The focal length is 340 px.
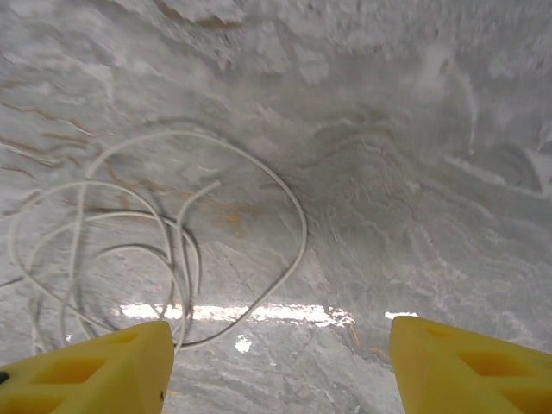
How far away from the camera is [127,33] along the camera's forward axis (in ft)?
0.463

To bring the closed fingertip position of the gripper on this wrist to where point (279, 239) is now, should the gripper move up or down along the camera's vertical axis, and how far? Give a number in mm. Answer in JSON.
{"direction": "up", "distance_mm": 22}

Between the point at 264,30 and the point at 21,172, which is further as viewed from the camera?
the point at 21,172

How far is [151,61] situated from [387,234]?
0.123 m

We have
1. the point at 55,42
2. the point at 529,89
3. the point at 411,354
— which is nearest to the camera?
the point at 411,354

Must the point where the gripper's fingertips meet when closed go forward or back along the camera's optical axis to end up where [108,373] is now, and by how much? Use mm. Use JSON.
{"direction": "back", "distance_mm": 29}

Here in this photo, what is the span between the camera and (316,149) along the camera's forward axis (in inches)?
5.45

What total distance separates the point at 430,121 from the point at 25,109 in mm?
177

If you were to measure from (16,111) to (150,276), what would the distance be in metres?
0.097

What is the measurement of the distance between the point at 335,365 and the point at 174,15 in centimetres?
16.6

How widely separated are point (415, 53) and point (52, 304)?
201mm

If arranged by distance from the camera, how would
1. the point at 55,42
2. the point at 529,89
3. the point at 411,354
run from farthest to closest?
the point at 55,42 > the point at 529,89 > the point at 411,354

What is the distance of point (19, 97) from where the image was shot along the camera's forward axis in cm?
15.2

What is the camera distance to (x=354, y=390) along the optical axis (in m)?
0.152

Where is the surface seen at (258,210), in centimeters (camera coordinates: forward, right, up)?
(14.5, -0.8, -0.1)

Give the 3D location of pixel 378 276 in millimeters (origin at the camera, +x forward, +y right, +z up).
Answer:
(143, 43, -29)

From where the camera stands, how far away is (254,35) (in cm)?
13.5

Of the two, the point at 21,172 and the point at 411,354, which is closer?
the point at 411,354

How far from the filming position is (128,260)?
157 mm

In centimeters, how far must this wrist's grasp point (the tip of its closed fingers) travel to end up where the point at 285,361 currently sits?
7.1

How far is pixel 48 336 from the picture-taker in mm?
169

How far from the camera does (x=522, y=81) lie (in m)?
0.125

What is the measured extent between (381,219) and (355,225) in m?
0.011

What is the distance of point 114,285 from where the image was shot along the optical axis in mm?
160

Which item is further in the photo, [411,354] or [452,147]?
[452,147]

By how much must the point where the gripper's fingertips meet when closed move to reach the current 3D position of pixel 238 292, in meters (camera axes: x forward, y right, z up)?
(0.059, -0.019, -0.003)

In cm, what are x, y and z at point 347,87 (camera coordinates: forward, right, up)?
(13.3, 2.8, 4.8)
